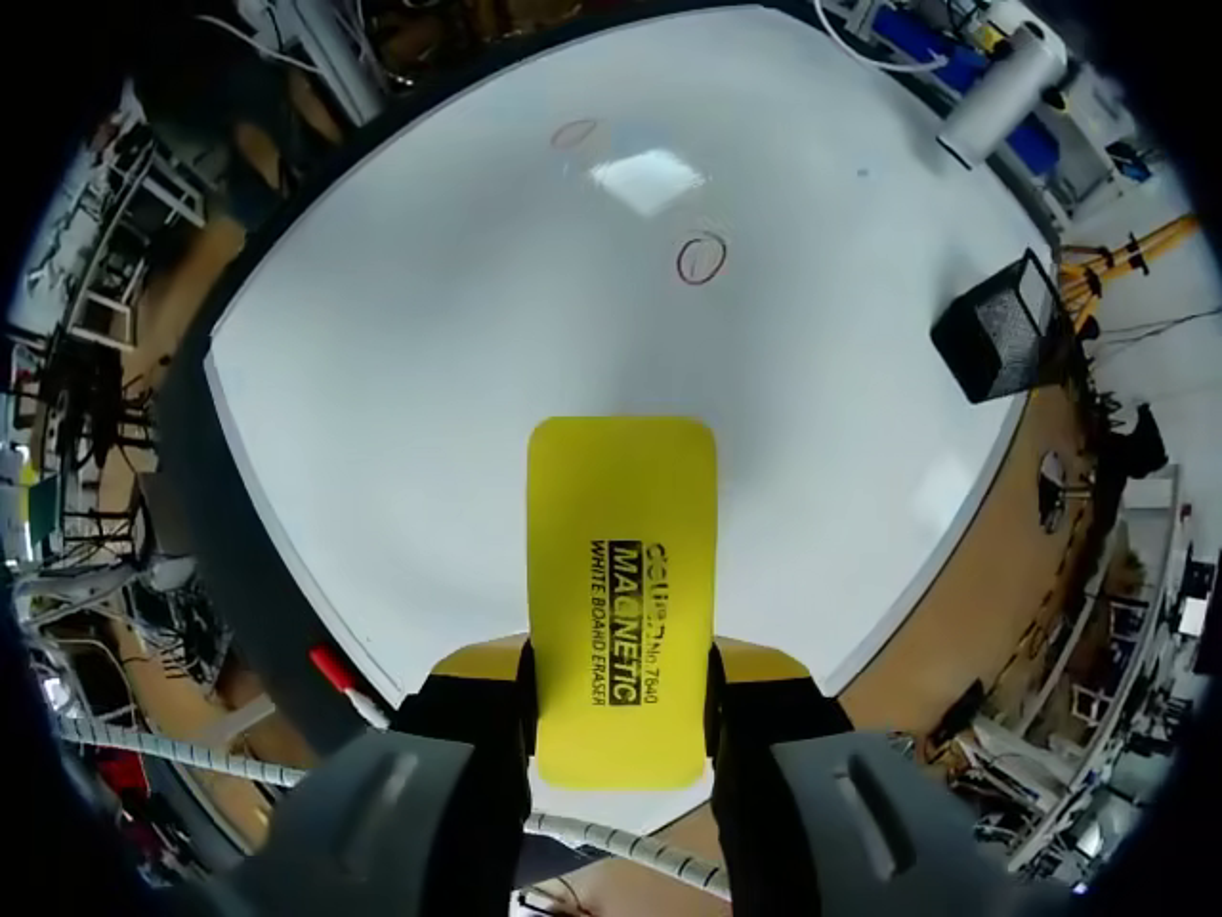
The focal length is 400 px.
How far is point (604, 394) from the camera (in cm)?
22.4
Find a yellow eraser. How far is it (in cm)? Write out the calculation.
Pixel: (621, 488)
Opposite edges: (529, 602), (713, 602)
Apparent span = 713 - 529 = 184 px
Actual span ≈ 4.6 cm
Distance from the camera = focal length * actual span / apparent span = 400 * 4.6 / 184 = 10.0 cm
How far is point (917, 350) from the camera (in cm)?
22.7
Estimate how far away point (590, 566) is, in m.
0.095
